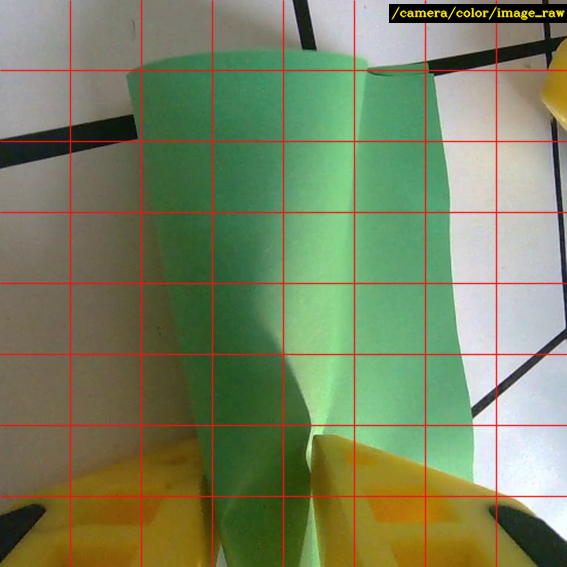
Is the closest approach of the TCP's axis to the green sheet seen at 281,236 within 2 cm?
No.
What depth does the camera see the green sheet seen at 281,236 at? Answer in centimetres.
~7.7 cm.
